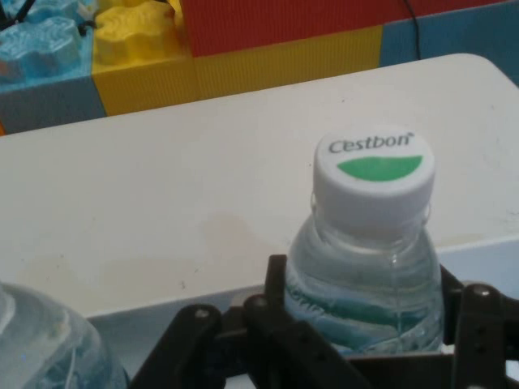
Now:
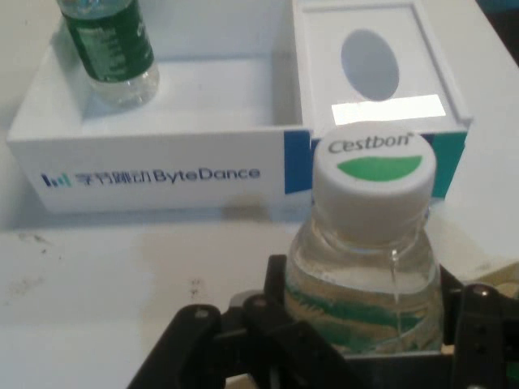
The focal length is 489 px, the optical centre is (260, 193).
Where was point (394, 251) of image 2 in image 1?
moved
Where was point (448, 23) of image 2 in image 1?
out of view
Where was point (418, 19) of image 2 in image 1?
out of view
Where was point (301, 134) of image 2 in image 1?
out of view
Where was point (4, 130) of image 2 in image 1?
out of view
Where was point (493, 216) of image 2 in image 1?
out of view
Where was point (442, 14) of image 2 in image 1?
out of view
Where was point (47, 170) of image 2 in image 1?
out of view
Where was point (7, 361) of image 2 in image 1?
out of view
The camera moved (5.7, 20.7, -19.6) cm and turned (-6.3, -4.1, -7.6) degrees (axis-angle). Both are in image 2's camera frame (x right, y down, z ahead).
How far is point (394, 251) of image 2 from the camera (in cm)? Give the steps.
Same point in image 1: it moved, so can't triangulate
Depth by eye ≈ 15.3 cm
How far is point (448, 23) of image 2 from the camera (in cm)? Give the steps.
Same point in image 1: out of view, so can't triangulate
Depth by eye ≈ 52.4 cm
